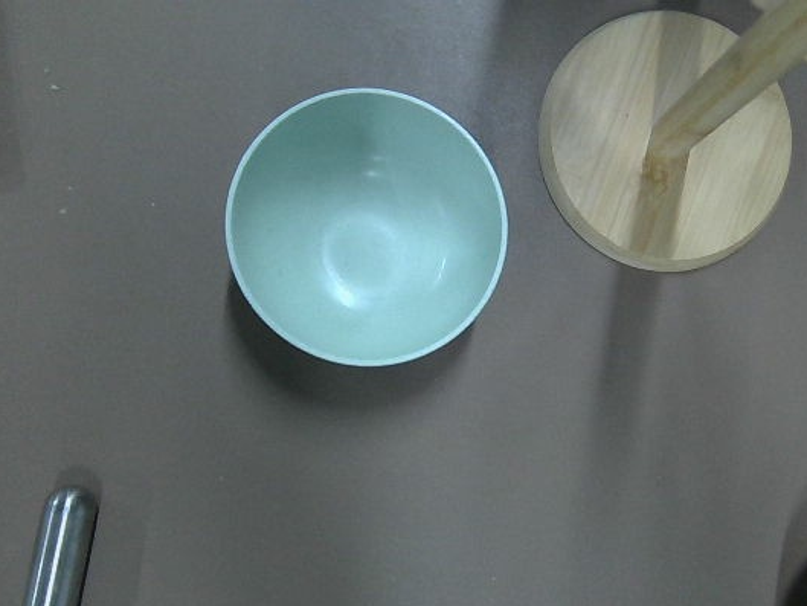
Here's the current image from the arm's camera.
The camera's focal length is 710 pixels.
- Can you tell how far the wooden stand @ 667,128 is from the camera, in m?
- The wooden stand @ 667,128 sits 0.377 metres from the camera.
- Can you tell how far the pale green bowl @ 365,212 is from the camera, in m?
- The pale green bowl @ 365,212 sits 0.383 metres from the camera.
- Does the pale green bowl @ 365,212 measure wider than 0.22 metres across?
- Nope.
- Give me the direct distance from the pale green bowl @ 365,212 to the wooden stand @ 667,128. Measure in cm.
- The direct distance between the pale green bowl @ 365,212 and the wooden stand @ 667,128 works out to 16.8 centimetres.
